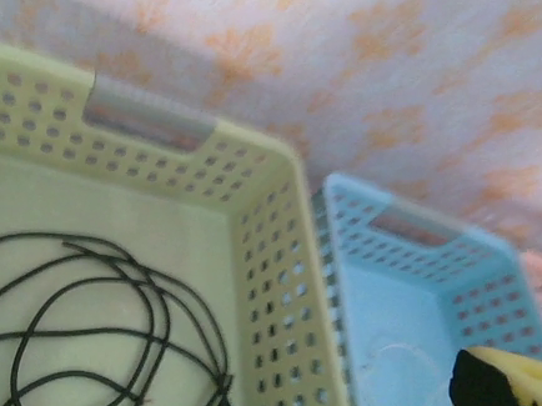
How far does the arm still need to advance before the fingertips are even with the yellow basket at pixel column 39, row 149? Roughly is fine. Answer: 22 cm
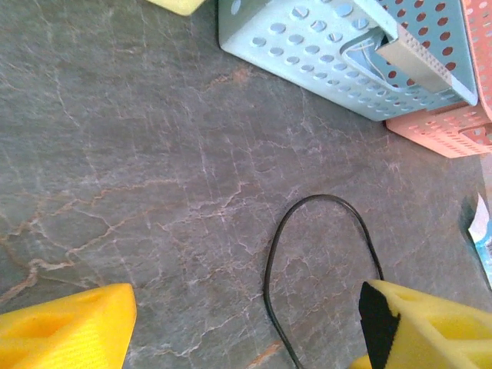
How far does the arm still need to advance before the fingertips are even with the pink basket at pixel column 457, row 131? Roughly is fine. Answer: 24 cm
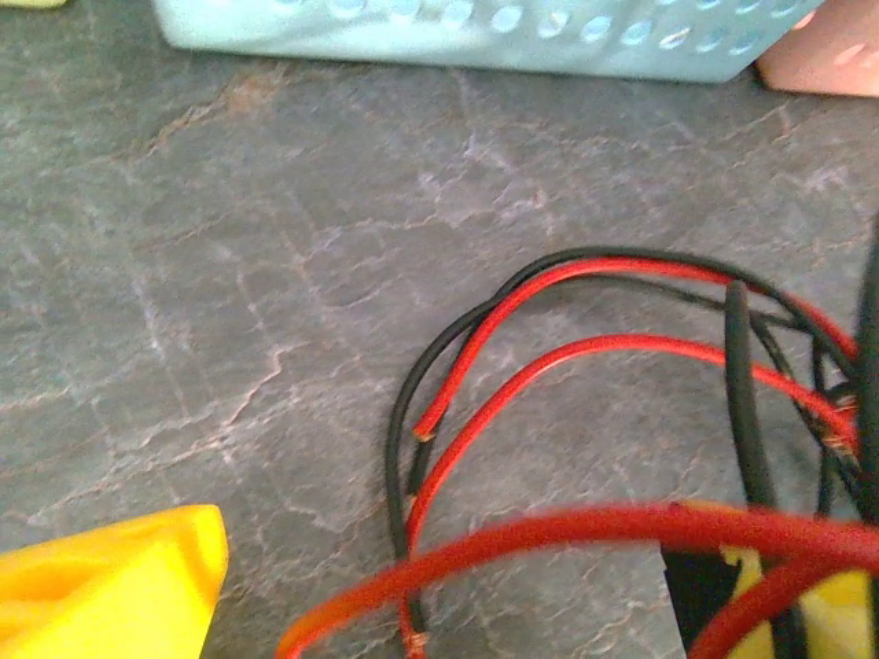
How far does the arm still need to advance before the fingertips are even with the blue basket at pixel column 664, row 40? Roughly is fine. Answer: 12 cm
